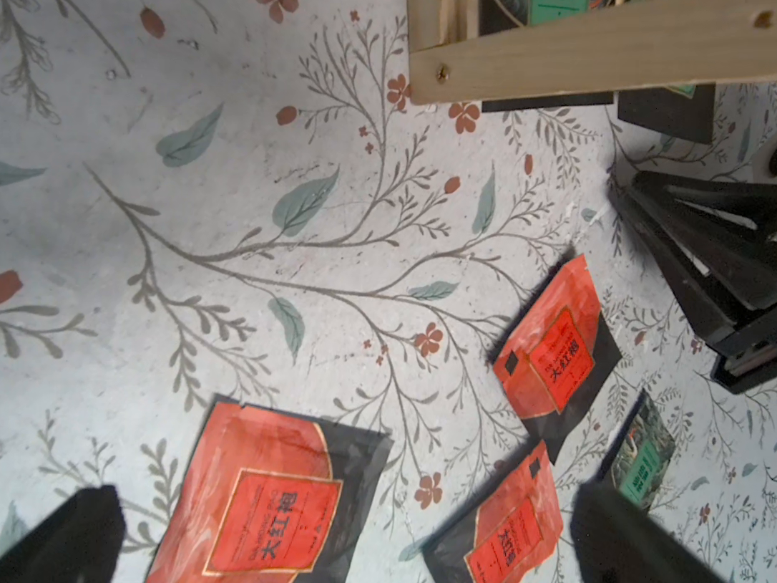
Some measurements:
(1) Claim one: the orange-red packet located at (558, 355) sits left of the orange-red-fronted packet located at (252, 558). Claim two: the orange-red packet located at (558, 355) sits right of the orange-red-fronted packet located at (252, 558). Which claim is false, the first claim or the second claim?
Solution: the first claim
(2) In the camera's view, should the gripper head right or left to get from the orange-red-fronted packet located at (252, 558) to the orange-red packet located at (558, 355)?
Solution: right
